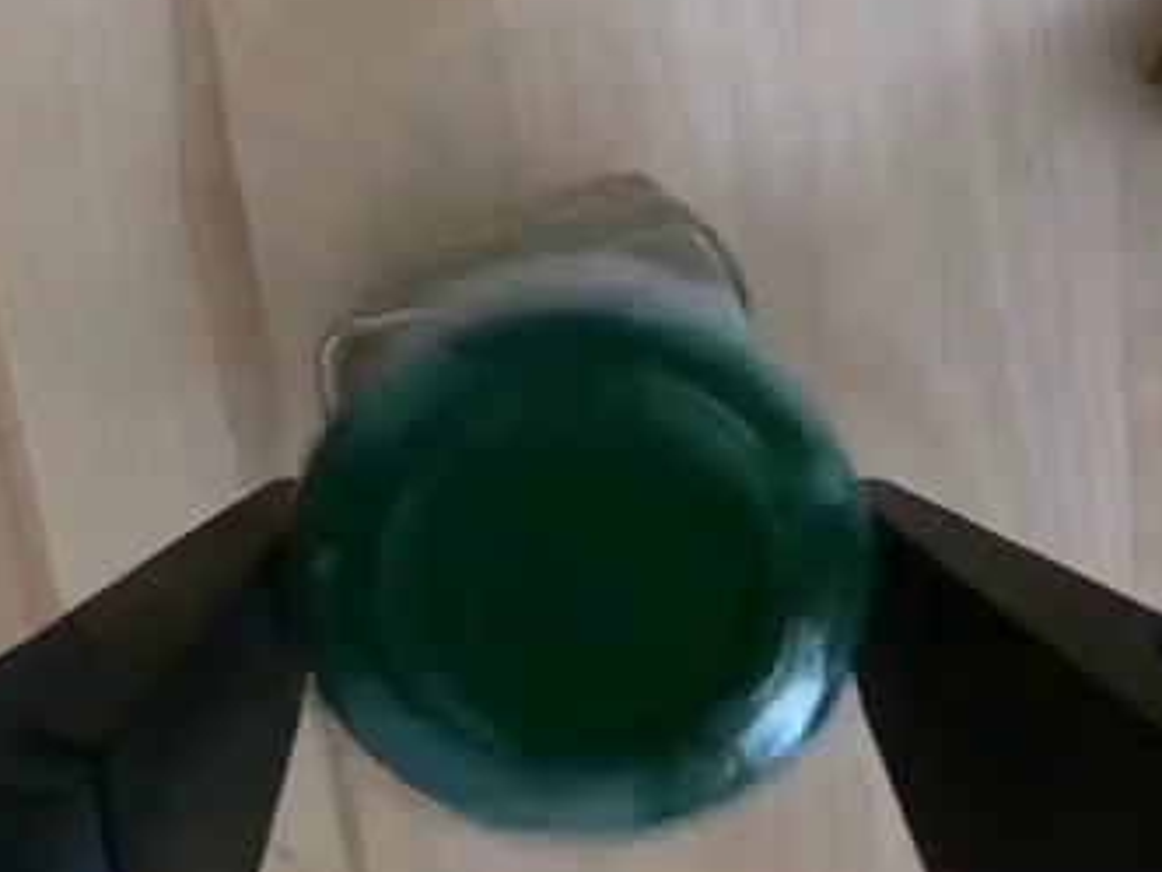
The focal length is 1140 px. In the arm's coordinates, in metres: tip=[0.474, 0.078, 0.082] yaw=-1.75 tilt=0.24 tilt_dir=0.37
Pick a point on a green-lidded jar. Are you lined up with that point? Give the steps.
Green-lidded jar: at (575, 562)
Spot straight below the gripper: (579, 519)
Error right in the image ≈ 0.001 m
Error up in the image ≈ 0.004 m
Image right, in the arm's axes = (cos(yaw), sin(yaw)) = (cos(-1.75), sin(-1.75)) = (-0.178, -0.984)
Image up, in the arm's axes = (-sin(yaw), cos(yaw)) = (0.984, -0.178)
Move = error right * image right + error up * image up = 0.001 * (-0.178, -0.984) + 0.004 * (0.984, -0.178) = (0.004, -0.002) m
Goal = tip + move = (0.474, 0.078) + (0.004, -0.002) = (0.478, 0.076) m
Length of the move = sqrt(0.004^2 + (-0.002)^2) = 0.004 m
Lined up (within 0.02 m)? 0.004 < 0.02, so yes
